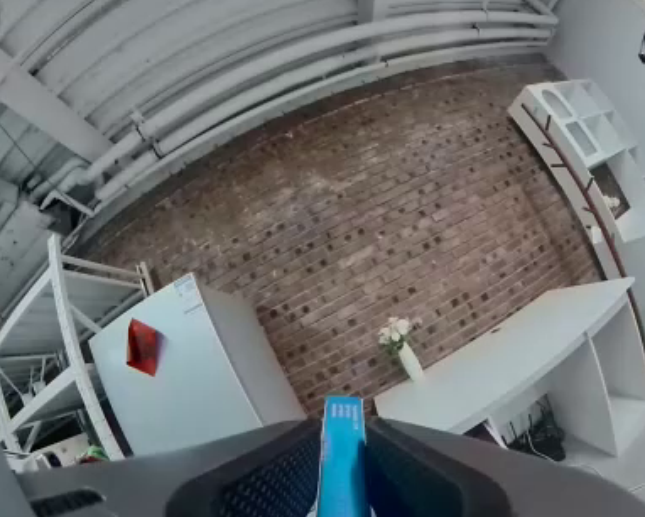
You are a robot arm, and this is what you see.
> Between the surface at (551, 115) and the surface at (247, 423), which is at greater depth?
the surface at (551, 115)
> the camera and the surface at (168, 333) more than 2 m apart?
no
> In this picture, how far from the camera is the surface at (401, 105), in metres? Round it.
1.6 m
